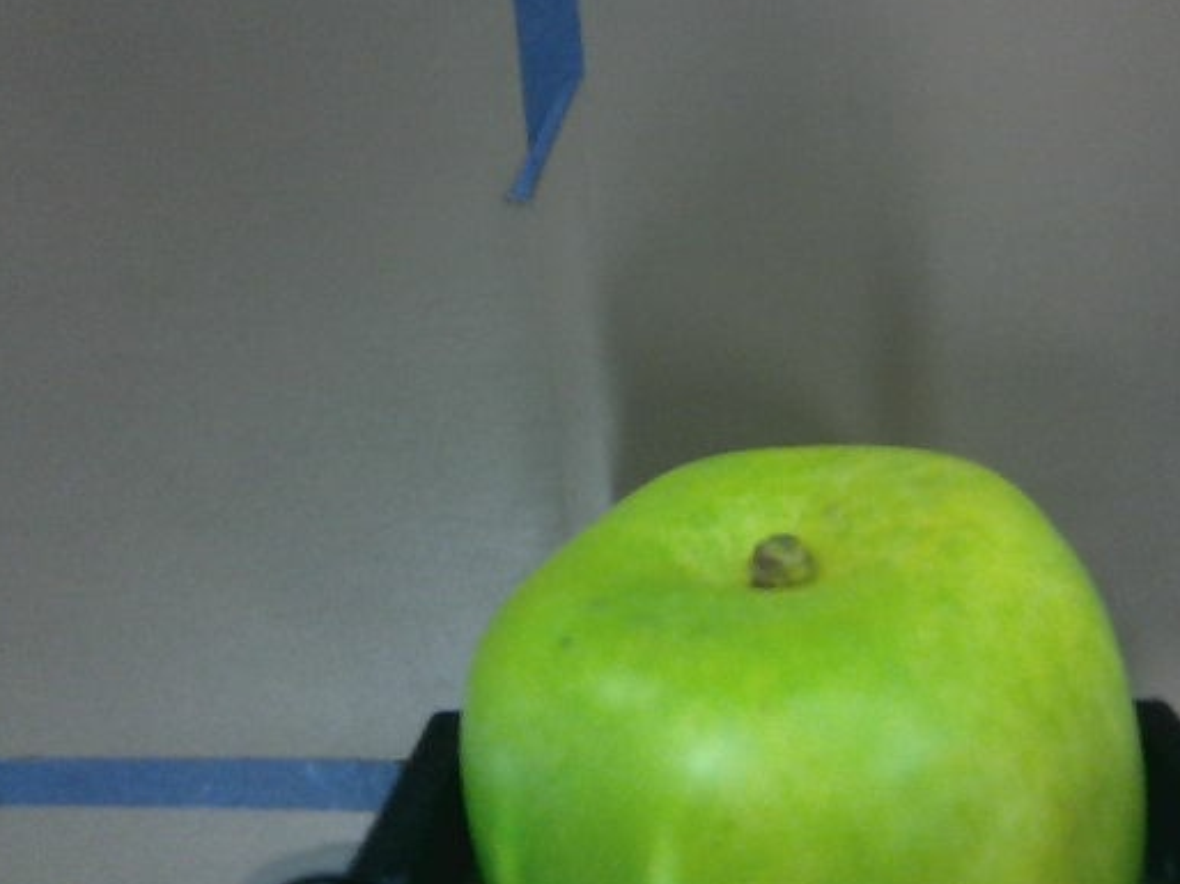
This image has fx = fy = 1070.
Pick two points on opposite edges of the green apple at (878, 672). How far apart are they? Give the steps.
Physical size ≈ 8.3 cm
Edge pixels: (471, 672), (1123, 672)
Size in pixels = 1123 - 471 = 652 px
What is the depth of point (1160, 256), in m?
0.155
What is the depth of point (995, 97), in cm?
15.5
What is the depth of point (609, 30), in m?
0.161
